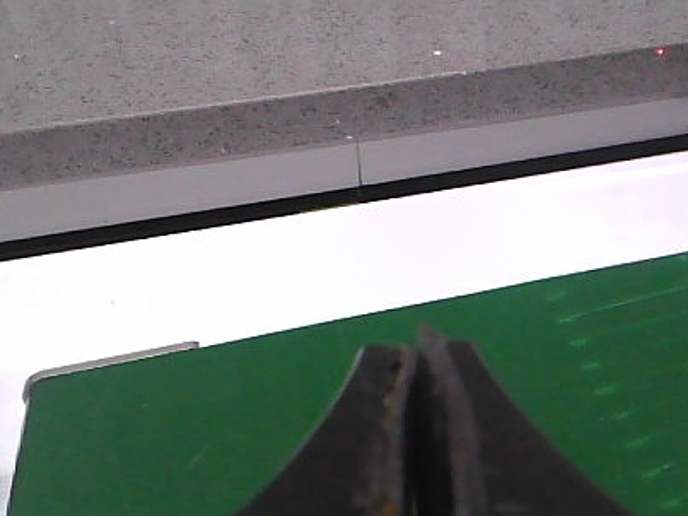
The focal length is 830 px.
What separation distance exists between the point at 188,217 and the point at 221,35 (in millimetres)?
138

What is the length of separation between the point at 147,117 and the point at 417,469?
460 mm

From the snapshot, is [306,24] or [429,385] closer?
[429,385]

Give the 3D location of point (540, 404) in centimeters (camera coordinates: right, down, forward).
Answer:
(8.5, 6.3, 36.2)

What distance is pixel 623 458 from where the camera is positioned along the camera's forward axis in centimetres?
33.5

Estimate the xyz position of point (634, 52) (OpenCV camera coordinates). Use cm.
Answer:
(19.7, -14.0, 55.1)

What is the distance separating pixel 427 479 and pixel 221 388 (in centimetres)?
28.8

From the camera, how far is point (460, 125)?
22.72 inches

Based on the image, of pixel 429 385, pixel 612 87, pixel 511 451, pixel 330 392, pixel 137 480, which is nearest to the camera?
pixel 511 451

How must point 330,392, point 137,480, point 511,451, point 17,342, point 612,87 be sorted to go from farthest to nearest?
1. point 612,87
2. point 17,342
3. point 330,392
4. point 137,480
5. point 511,451

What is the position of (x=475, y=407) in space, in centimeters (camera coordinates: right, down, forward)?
(1.5, 1.7, 9.6)

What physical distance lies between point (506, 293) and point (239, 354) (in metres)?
0.133

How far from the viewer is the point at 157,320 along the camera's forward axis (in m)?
0.533

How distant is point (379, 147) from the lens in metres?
0.588

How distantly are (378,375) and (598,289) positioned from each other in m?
0.330

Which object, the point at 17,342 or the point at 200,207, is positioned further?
the point at 200,207

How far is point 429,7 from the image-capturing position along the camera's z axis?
627mm

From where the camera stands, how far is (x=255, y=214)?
61.1 cm

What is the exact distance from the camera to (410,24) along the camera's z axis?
1.990ft

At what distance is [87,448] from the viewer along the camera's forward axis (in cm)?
37.1

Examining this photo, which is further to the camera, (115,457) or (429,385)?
(115,457)

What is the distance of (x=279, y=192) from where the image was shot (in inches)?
23.74

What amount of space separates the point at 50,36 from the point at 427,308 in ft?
1.298
